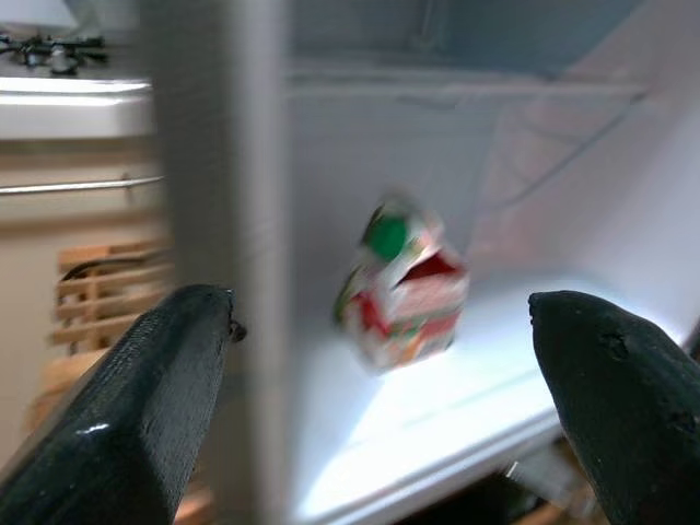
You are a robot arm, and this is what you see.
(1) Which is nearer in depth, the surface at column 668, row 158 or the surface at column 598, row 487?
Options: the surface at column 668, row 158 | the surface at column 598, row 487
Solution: the surface at column 598, row 487
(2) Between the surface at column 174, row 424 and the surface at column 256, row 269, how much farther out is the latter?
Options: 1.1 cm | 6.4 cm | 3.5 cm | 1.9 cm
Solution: 6.4 cm
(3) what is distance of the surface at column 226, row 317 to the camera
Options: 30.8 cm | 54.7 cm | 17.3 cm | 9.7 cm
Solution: 9.7 cm
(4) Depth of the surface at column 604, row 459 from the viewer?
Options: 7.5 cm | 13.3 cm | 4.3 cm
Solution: 7.5 cm
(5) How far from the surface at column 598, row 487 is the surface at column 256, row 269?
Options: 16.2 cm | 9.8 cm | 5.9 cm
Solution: 9.8 cm
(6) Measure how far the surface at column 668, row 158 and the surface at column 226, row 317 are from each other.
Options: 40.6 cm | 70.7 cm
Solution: 40.6 cm
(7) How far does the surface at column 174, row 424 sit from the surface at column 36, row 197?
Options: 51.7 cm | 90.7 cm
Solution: 51.7 cm
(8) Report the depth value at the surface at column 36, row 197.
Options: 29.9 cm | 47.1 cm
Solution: 47.1 cm
